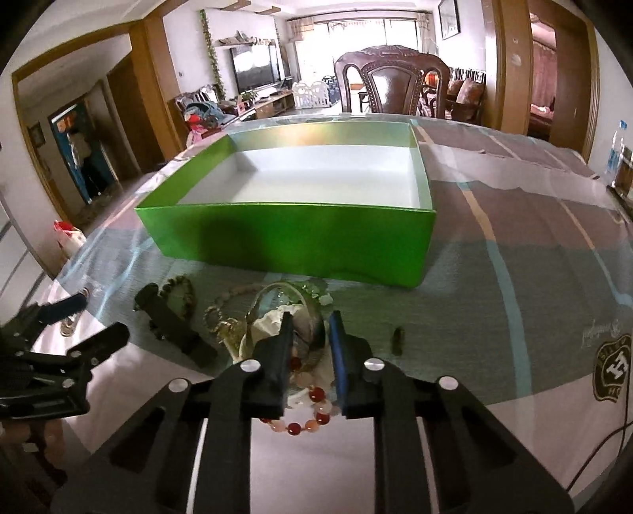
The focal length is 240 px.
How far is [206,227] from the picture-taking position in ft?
0.626

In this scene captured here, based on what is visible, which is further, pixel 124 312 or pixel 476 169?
pixel 476 169

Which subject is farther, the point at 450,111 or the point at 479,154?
the point at 450,111

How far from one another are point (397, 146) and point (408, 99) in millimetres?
690

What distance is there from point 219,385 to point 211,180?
1.045ft

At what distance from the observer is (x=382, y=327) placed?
16.3cm

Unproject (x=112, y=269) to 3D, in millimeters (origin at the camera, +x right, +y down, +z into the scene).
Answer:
(-284, 17, 259)

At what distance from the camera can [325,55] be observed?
4172 millimetres

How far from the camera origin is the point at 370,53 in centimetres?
67.4

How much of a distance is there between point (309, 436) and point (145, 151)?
4.270 m

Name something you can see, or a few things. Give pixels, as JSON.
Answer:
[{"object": "red-and-pink bead bracelet", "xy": [313, 411]}, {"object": "clear bangle", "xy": [293, 312]}]

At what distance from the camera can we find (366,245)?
0.526 feet

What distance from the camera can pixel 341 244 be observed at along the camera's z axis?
166mm

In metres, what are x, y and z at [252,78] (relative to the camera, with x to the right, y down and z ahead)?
(-1.147, -3.369, 3.585)

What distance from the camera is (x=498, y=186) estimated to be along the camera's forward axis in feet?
0.870

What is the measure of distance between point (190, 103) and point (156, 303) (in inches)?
131.46

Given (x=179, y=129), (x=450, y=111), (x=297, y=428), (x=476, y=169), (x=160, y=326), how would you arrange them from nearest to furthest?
(x=297, y=428) → (x=160, y=326) → (x=476, y=169) → (x=450, y=111) → (x=179, y=129)

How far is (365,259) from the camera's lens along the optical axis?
17.0cm
